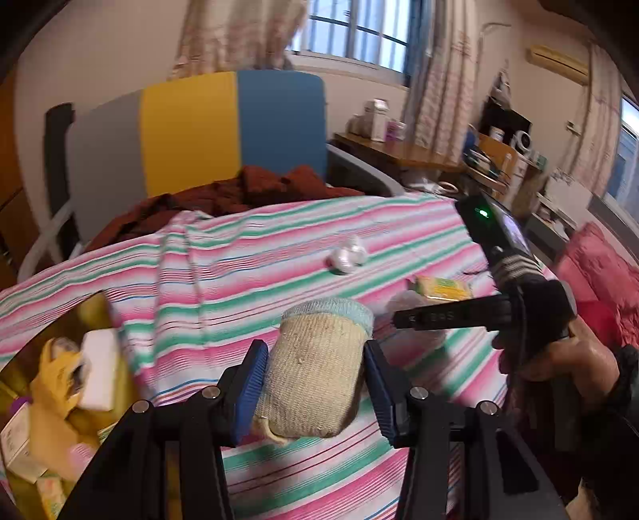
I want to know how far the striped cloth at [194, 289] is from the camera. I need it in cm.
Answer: 29.3 centimetres
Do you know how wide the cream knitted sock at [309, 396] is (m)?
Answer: 0.043 metres
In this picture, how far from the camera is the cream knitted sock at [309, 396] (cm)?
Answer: 9.3 centimetres
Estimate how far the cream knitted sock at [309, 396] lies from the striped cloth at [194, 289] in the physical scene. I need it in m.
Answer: 0.255 metres
